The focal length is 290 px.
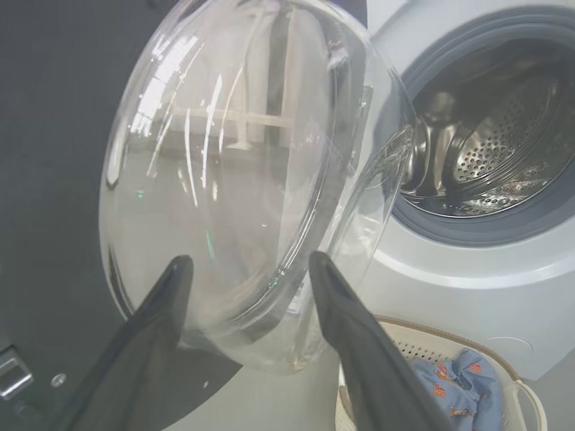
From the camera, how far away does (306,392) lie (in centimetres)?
57.0

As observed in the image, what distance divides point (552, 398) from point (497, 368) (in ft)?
0.751

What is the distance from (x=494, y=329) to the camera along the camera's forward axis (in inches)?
23.12

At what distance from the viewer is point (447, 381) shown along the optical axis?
1.606ft

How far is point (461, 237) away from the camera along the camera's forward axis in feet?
1.707

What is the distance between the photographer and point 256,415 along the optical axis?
0.526 metres

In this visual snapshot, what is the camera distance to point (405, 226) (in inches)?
20.57

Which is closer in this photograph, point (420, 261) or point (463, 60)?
point (463, 60)

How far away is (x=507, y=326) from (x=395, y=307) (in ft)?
0.647

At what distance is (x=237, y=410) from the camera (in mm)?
527

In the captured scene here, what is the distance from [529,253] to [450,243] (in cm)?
12.0

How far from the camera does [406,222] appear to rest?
0.518 metres

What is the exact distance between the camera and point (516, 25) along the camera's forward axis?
35.2 cm

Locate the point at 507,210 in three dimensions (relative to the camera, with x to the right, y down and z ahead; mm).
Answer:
(347, -8, 498)

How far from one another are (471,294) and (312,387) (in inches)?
13.29

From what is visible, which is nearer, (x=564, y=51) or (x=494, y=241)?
(x=564, y=51)

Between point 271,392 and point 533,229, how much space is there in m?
0.523

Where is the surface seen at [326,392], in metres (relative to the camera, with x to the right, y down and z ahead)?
(0.072, 0.338, 0.578)

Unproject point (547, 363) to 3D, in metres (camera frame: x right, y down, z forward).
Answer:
(0.505, 0.289, 0.607)

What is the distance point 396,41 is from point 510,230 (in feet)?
1.133
